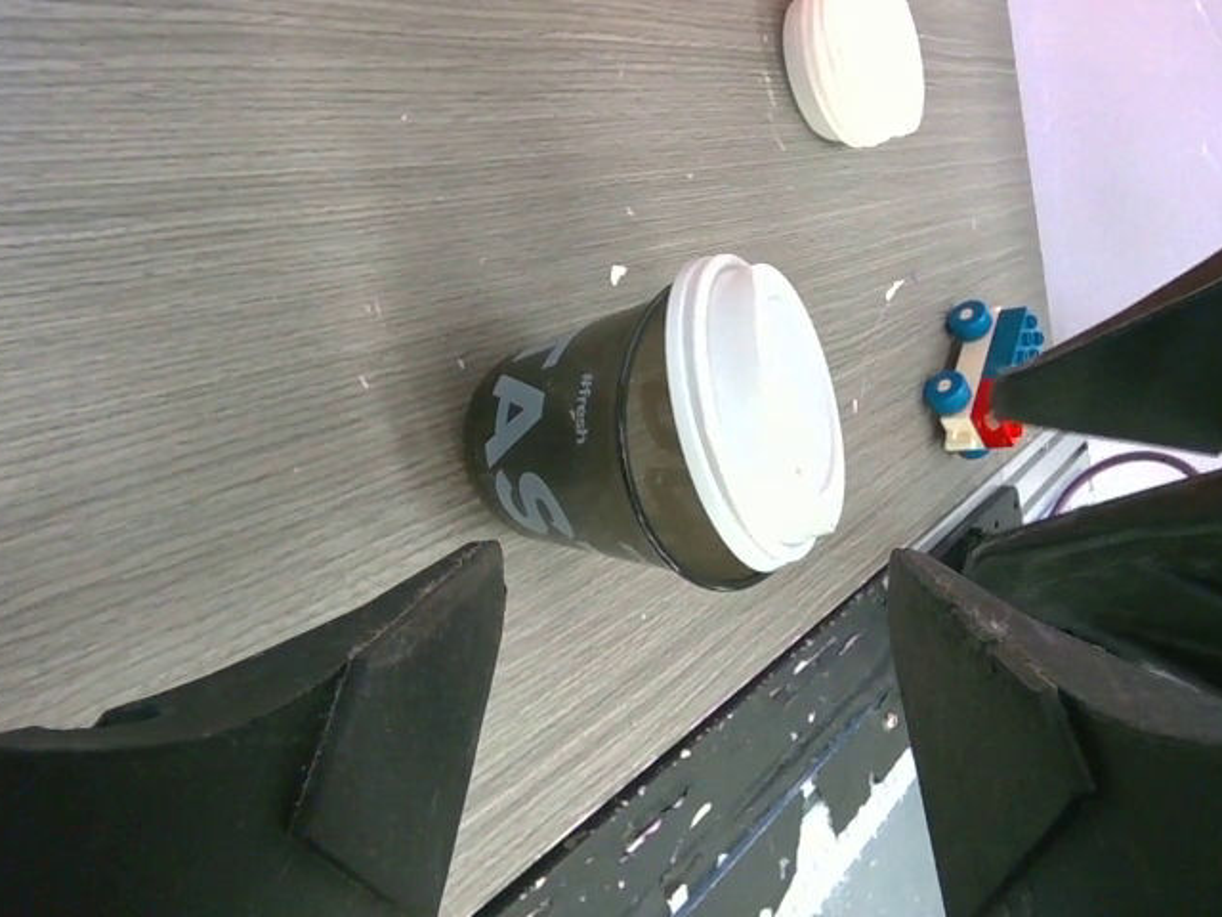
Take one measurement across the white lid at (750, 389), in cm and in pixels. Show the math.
Actual size ~ 8.3 cm
Edges: (717, 256), (793, 560)
Size in pixels = sqrt((793 - 717)**2 + (560 - 256)**2) = 313 px
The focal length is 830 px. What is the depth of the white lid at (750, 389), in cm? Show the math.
Depth = focal length * actual size / size in pixels = 830 * 8.3 / 313 = 22.0 cm
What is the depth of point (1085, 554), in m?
0.171
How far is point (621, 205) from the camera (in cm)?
33.1
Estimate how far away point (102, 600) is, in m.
0.195
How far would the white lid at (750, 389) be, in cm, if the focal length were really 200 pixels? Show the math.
Depth = focal length * actual size / size in pixels = 200 * 8.3 / 313 = 5.3 cm
